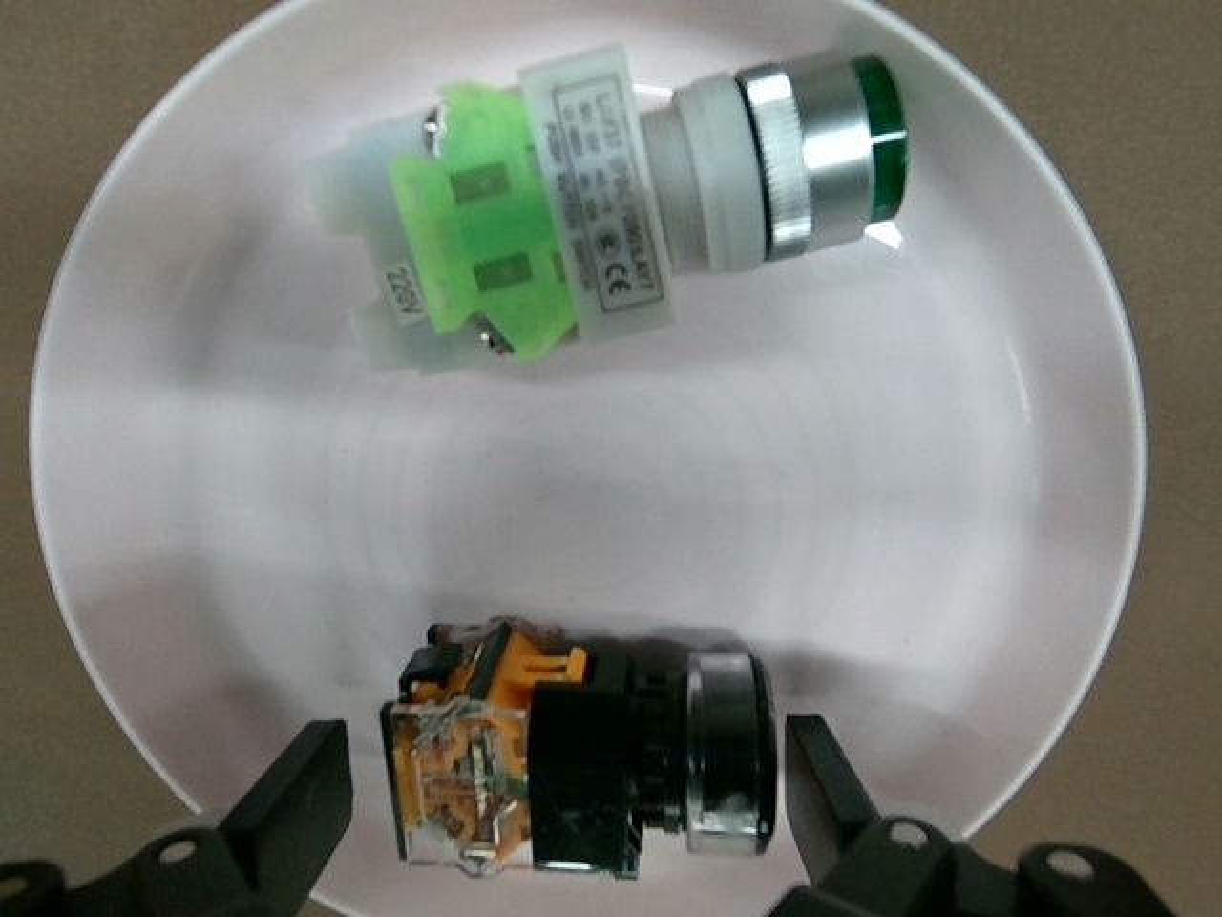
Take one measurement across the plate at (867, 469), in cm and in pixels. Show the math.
Real size ≈ 17.9 cm
Edges: (33, 458), (1142, 458)
Apparent size = 1142 - 33 = 1109 px
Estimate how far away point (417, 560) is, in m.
0.14
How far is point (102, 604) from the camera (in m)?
0.13
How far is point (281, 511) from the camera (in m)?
0.14
